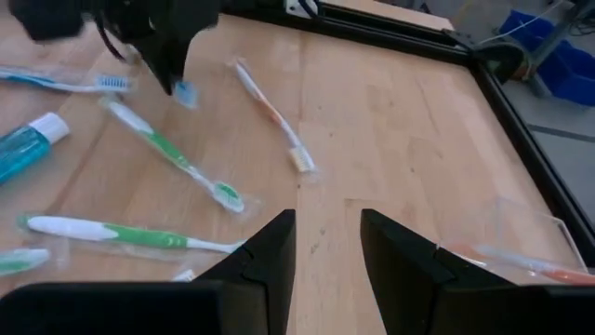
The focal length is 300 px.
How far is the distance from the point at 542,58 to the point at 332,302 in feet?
9.632

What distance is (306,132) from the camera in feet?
1.104

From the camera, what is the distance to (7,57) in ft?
1.010

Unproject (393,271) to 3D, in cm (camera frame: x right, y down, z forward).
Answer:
(2.5, 2.6, 7.8)

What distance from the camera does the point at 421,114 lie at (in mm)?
405

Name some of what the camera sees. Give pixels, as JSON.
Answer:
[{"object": "orange brush", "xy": [531, 261]}]

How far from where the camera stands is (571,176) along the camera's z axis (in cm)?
174.7

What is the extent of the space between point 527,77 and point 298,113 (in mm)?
2788

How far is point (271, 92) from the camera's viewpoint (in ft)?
1.201

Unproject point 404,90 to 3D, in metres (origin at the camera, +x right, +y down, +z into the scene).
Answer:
(0.153, -0.113, 0.432)

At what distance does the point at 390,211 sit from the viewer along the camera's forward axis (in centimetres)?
29.6

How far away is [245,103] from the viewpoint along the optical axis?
1.132ft

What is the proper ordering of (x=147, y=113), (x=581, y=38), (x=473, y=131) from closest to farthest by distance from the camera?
(x=147, y=113)
(x=473, y=131)
(x=581, y=38)

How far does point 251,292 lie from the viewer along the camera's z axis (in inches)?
1.86

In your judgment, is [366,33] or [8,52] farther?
[366,33]

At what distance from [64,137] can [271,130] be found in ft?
0.626

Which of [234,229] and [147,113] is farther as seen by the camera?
[147,113]
